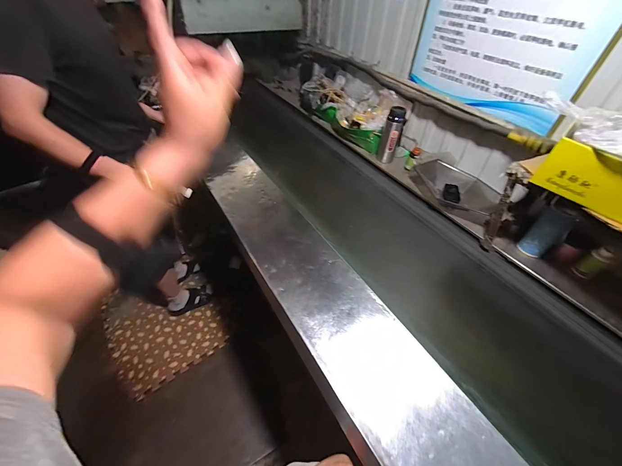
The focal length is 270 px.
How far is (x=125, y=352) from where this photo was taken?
1.32m

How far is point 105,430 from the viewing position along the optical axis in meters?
1.08

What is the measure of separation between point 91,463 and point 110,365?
0.37 meters

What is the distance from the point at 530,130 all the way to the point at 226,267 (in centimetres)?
159.5

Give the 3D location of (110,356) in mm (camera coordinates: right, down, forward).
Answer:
(-964, 596, 1293)

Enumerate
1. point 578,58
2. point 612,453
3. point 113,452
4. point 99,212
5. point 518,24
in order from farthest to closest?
1. point 113,452
2. point 518,24
3. point 578,58
4. point 612,453
5. point 99,212

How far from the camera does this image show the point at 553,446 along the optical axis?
28.41 inches

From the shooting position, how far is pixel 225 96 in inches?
11.63

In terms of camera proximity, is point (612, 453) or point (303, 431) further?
point (303, 431)

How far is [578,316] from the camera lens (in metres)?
0.77

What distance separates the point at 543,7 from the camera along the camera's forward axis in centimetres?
73.5

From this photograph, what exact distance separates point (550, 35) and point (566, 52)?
0.07 meters

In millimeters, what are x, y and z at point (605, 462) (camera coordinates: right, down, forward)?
(692, 540, 633)

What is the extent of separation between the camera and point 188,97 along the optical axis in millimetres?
276

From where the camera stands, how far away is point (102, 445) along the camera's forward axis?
1.05 meters

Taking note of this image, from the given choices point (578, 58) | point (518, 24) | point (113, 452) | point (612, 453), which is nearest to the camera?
point (612, 453)

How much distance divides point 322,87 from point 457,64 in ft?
2.29

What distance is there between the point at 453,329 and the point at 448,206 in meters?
0.48

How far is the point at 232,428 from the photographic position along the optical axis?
1120 millimetres

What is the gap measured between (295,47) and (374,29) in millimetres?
688

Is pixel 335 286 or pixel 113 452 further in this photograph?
pixel 113 452

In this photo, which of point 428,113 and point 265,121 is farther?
point 265,121

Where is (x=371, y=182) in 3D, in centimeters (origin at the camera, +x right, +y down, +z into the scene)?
(26.1, -21.8, 116.9)
